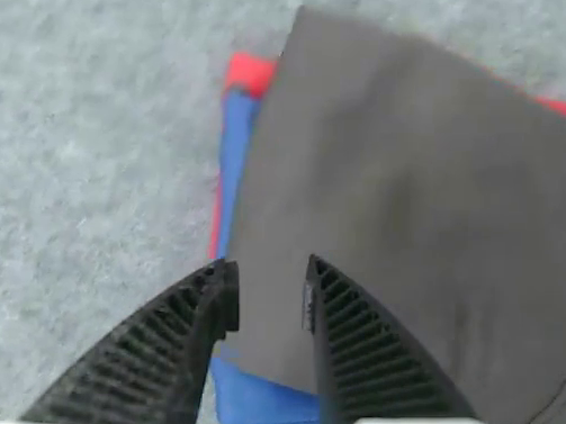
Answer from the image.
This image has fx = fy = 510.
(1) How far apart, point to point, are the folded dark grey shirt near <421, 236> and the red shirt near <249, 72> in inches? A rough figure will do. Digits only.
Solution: 4
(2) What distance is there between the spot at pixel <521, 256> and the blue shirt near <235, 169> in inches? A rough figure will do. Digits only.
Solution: 5
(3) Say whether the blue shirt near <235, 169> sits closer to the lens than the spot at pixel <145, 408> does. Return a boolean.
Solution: False
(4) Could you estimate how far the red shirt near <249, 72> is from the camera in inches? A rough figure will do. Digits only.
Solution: 9
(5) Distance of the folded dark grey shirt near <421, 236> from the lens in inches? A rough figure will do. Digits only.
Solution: 8
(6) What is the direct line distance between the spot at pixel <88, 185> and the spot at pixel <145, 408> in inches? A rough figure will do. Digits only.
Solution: 7
